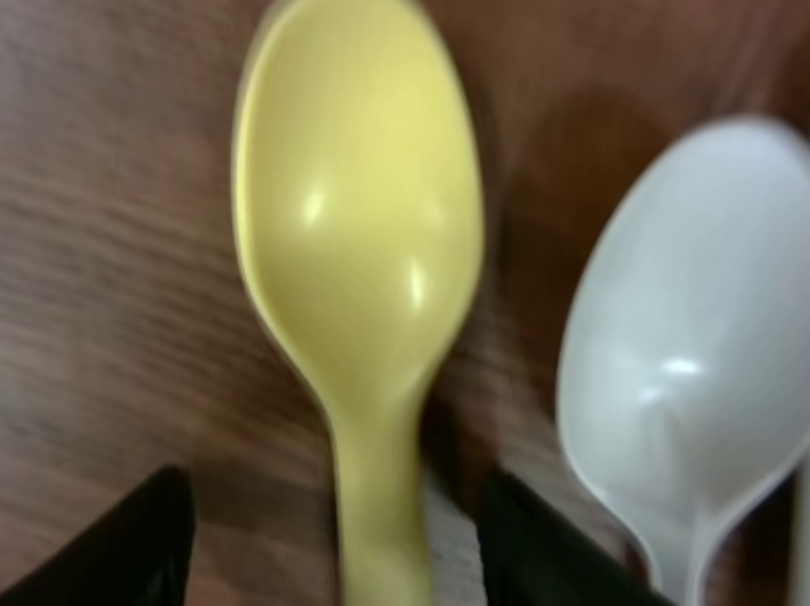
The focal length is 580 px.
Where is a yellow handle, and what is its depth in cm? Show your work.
Position in the image: (385, 564)
Edge pixels: (340, 517), (423, 512)
Size in the image = sqrt((423 - 340)^2 + (517 - 512)^2) = 83 px
Real size: about 1.3 cm
Distance from the camera = focal length * real size / size in the image = 580 * 1.3 / 83 = 9.1 cm
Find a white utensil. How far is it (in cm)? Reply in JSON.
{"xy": [704, 328], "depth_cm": 7.9}
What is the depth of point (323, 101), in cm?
7.3
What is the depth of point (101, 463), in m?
0.097
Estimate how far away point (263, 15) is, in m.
0.079
